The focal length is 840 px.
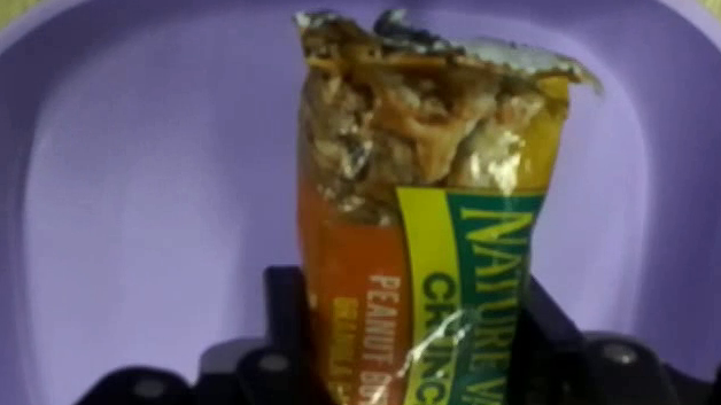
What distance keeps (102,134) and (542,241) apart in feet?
0.364

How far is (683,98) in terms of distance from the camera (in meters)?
0.205

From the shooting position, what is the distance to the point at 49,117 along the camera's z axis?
18.6 cm

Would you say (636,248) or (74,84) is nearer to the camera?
(74,84)

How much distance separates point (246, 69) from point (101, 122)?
3.6cm

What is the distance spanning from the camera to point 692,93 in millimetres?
203

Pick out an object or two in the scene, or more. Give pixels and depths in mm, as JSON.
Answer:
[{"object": "granola bar", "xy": [432, 169], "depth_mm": 145}]

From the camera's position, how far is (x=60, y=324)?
0.204 meters

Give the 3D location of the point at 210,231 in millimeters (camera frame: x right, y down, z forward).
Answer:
(-37, 7, 202)

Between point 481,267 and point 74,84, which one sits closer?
point 481,267

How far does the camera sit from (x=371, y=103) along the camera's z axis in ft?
0.471

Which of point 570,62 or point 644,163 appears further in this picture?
point 644,163

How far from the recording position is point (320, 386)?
0.399ft

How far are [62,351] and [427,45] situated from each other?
0.407ft

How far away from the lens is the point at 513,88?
0.472 feet

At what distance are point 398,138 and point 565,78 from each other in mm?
29

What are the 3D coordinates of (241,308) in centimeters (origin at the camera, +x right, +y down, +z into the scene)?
(-3.0, 2.7, 21.1)

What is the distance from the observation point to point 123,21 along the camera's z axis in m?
0.179
